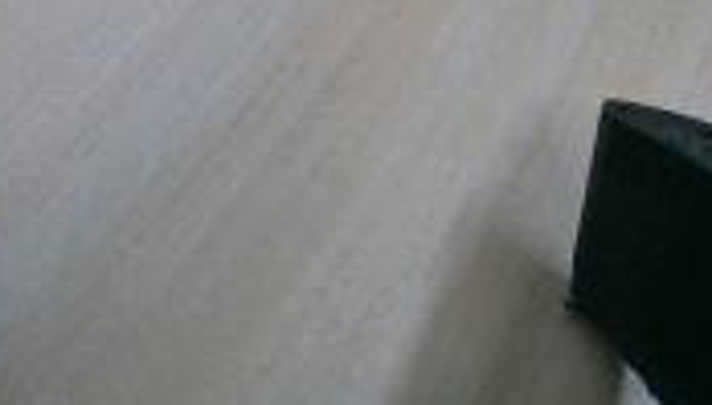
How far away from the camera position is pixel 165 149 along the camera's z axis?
0.110 meters

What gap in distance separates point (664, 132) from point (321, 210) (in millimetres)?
40

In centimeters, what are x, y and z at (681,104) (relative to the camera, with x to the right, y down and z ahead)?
(4.1, -1.3, 12.7)

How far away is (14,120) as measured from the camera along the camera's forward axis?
0.107m

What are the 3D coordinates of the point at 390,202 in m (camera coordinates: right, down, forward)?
(0.004, 0.000, 0.114)

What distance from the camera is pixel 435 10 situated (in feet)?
0.412

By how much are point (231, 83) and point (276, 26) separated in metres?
0.011

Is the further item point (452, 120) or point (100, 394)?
point (452, 120)

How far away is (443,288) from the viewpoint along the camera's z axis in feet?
0.366

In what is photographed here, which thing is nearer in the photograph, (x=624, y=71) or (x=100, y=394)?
(x=100, y=394)

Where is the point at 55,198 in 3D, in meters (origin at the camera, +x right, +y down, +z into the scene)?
(-0.037, 0.000, 0.105)

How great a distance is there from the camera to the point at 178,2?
0.388ft

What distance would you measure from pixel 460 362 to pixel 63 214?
0.161 feet

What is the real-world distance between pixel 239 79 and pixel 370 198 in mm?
23

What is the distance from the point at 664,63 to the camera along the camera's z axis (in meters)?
0.129

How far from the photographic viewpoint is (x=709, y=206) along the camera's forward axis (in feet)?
0.271

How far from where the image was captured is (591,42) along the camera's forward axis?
128 millimetres

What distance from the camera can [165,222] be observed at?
0.107m
